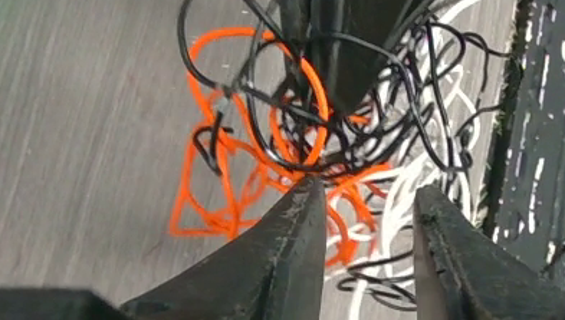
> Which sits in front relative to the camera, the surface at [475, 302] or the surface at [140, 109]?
The surface at [475, 302].
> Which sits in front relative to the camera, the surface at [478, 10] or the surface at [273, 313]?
The surface at [273, 313].
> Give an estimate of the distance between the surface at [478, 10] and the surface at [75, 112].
10.0 inches.
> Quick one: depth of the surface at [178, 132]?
14.2 inches.
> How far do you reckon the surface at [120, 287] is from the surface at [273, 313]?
11.3 inches.
